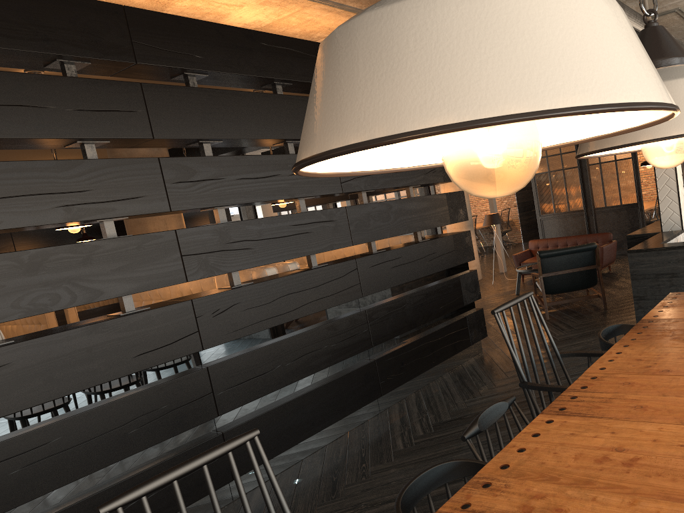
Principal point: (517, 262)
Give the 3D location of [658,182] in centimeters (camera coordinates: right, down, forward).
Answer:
(150, -85, 593)

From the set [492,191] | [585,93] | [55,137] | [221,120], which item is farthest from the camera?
[221,120]

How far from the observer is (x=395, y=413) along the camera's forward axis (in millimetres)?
4187

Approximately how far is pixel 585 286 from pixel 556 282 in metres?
0.36

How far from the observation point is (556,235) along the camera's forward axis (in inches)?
440

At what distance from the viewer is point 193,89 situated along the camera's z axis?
10.2ft

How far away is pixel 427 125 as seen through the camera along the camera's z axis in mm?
369

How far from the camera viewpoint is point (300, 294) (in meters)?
3.64

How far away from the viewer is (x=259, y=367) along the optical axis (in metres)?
3.35

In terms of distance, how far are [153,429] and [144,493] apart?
6.62 feet

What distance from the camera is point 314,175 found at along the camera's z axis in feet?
1.81

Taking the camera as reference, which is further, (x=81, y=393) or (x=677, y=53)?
(x=81, y=393)

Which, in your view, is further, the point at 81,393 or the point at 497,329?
the point at 497,329

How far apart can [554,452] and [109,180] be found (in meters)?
2.59

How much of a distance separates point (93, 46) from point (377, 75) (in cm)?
317

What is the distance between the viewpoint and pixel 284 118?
11.9 ft

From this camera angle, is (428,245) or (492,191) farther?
(428,245)

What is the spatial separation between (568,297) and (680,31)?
3.59 meters

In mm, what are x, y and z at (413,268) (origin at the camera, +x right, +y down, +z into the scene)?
(-871, 56, 4606)

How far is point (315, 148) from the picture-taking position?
417 mm

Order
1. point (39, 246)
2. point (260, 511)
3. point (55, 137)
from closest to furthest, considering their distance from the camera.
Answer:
point (55, 137)
point (260, 511)
point (39, 246)

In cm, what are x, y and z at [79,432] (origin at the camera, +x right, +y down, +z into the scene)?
(-201, 78, 255)

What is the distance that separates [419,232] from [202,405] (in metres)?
2.29
